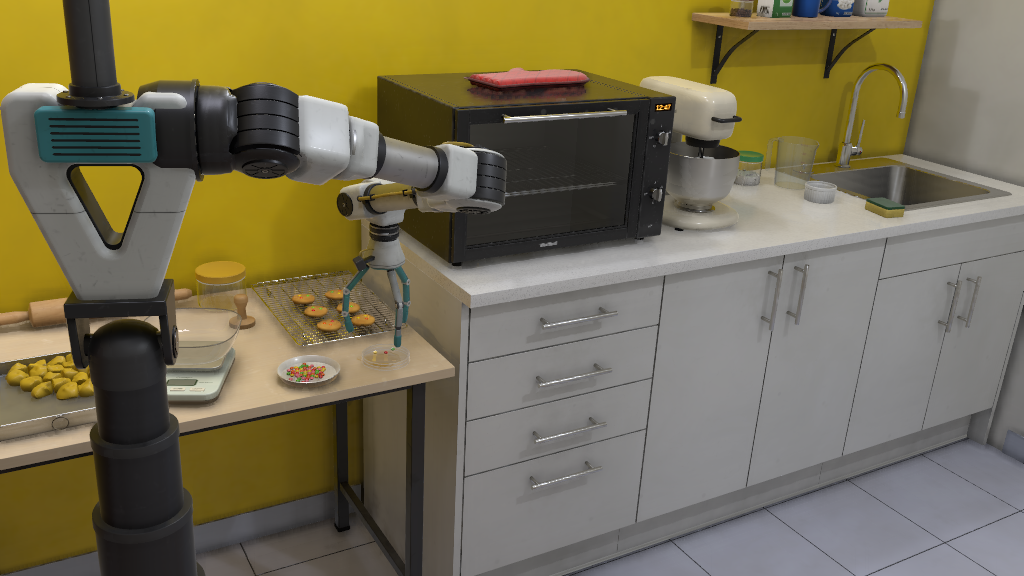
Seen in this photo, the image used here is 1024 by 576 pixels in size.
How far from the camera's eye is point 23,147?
3.840ft

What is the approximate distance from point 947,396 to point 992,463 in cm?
33.9

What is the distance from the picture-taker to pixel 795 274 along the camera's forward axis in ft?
8.116

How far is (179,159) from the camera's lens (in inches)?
47.58

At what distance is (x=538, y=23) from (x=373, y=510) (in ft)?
4.713

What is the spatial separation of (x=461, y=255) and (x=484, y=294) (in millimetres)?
138

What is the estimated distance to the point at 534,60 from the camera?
99.52 inches

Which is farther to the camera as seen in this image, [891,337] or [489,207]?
[891,337]

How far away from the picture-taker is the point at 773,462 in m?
2.709

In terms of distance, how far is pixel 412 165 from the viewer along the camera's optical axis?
4.618ft

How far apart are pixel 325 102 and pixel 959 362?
2.481 meters

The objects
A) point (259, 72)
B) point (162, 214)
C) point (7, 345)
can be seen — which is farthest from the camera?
point (259, 72)

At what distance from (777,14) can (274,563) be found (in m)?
2.086

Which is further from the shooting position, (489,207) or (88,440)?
(88,440)

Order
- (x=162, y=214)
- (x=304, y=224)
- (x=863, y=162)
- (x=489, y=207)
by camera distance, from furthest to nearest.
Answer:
(x=863, y=162), (x=304, y=224), (x=489, y=207), (x=162, y=214)

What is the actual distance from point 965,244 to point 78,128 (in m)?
2.526

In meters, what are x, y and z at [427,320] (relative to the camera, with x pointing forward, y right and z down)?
(2.144, -0.194, 0.075)

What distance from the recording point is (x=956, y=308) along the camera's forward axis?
9.542 ft

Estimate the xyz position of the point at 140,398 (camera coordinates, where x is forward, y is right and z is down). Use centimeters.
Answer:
(130.9, -52.1, 15.5)

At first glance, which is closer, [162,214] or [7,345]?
[162,214]

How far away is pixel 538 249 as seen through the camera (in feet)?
7.015

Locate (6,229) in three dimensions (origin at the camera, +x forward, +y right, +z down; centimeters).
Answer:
(202.1, -109.4, -12.7)

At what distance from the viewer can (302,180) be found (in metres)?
1.331
